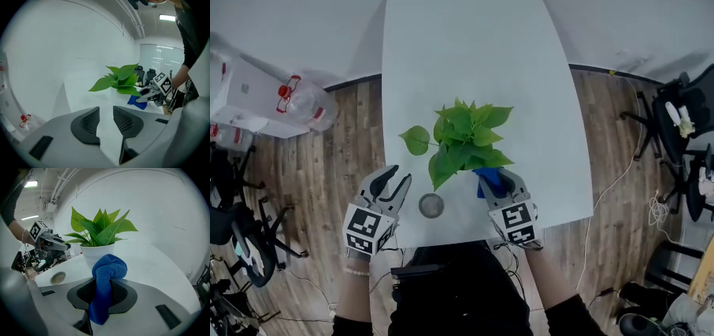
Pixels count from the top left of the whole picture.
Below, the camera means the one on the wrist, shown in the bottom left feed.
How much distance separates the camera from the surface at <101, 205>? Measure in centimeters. 68.6 centimeters.
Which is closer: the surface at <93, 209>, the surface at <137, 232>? The surface at <137, 232>.
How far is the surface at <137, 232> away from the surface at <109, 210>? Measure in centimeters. 53.8 centimeters.
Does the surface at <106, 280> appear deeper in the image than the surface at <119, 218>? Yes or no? No.
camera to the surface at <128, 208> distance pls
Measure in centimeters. 51.1 centimeters.
